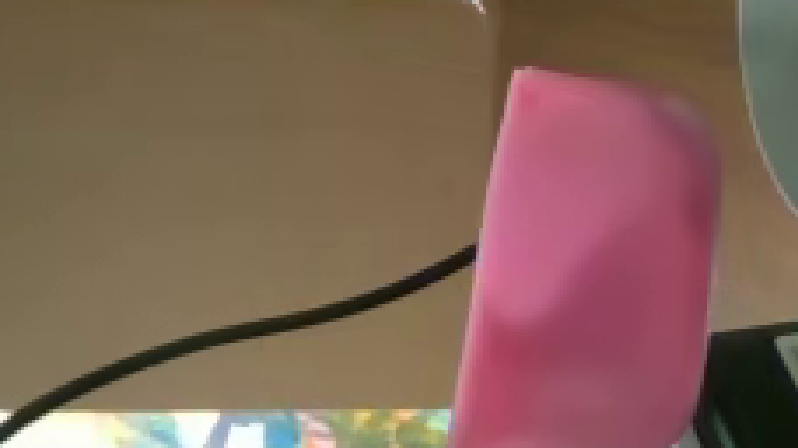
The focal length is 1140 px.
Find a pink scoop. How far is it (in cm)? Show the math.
Location: (589, 316)
Edges: (476, 263), (704, 298)
Apparent size = sqrt((704 - 476)^2 + (298 - 263)^2) = 231 px
True size: about 2.2 cm
Distance from the camera = focal length * true size / apparent size = 1140 * 2.2 / 231 = 10.9 cm
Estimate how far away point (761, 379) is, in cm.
18.7
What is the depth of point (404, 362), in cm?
109.3
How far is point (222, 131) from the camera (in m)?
1.035
